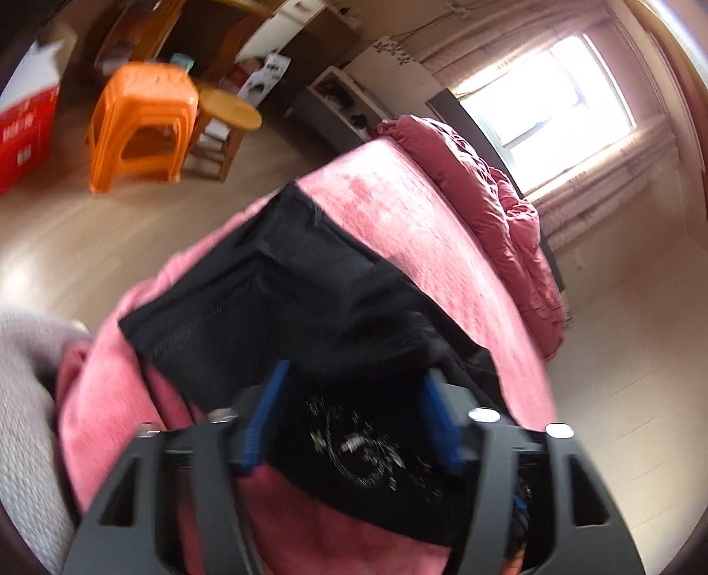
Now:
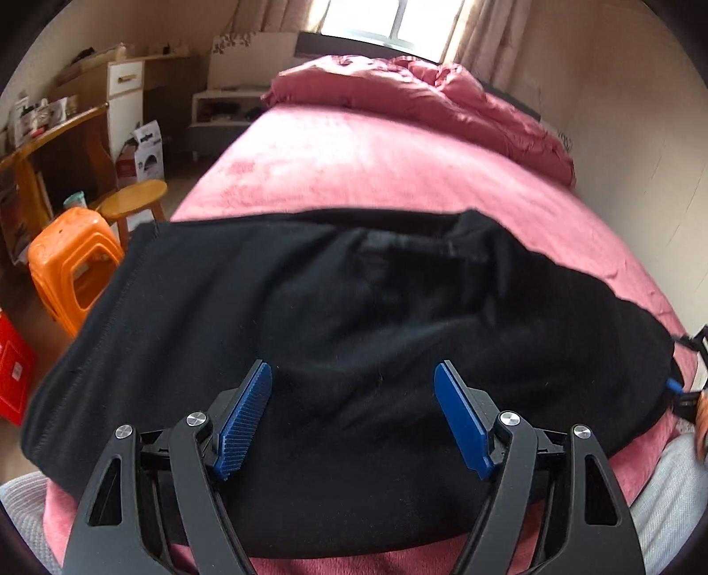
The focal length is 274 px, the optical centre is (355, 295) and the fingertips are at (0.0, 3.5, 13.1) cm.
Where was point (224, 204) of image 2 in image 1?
[344, 217]
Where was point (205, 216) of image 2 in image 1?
[331, 218]
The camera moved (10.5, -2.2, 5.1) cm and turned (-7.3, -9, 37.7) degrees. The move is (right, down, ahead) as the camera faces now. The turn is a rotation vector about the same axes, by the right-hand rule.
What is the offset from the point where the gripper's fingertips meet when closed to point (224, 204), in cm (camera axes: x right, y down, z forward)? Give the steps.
Same point in image 1: (344, 217)
Lens distortion: too large to triangulate
Depth ≈ 25.3 cm
Right of the camera ≈ -13.7 cm
Down from the camera ≈ -9.6 cm
From the fingertips = (right, down, depth) - fingertips = (-13.7, -9.6, 25.3) - (0.0, 3.5, 13.1) = (-13.7, -13.1, 12.2) cm
Would closing now pinch that exact spot? no
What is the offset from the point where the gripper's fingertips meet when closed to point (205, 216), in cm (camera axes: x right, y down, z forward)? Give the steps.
Same point in image 1: (331, 218)
Lens distortion: too large to triangulate
Depth ≈ 23.8 cm
Right of the camera ≈ -15.0 cm
Down from the camera ≈ -8.0 cm
From the fingertips = (right, down, depth) - fingertips = (-15.0, -8.0, 23.8) - (0.0, 3.5, 13.1) = (-15.0, -11.5, 10.7) cm
Would closing now pinch that exact spot? no
